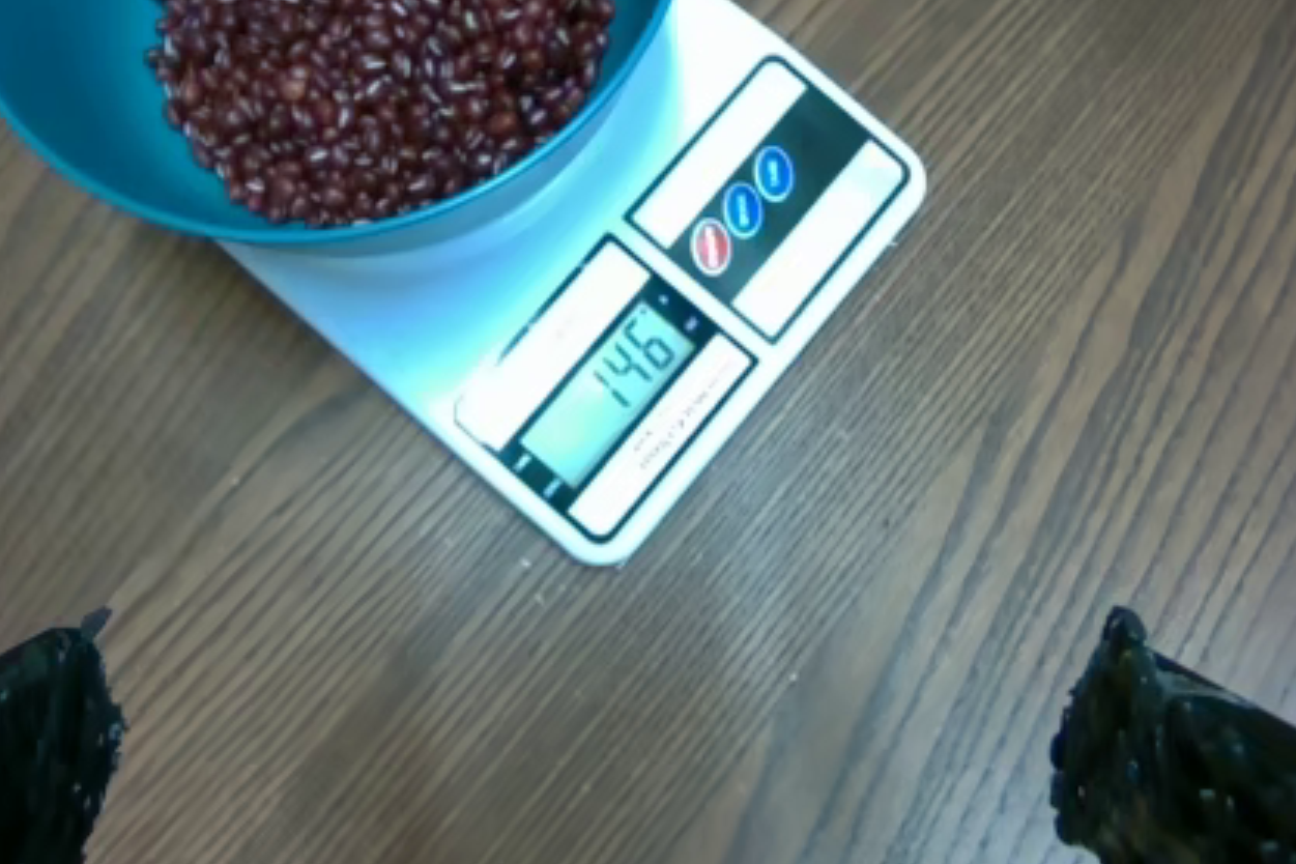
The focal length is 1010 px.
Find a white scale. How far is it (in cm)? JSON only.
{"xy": [579, 334], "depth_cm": 28.1}
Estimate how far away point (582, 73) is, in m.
0.265
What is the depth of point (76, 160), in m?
0.215
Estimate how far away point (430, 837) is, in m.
0.269
